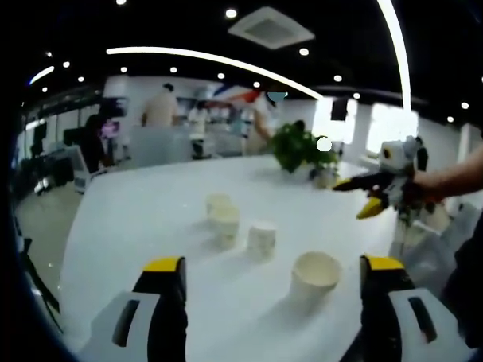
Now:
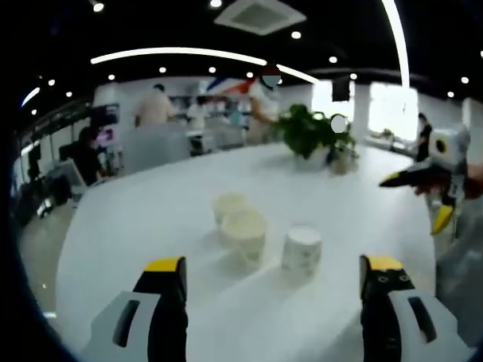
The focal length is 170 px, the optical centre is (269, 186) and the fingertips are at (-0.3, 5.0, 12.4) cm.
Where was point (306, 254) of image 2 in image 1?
[263, 238]
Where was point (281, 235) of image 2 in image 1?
[249, 226]
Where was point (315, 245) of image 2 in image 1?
[270, 232]
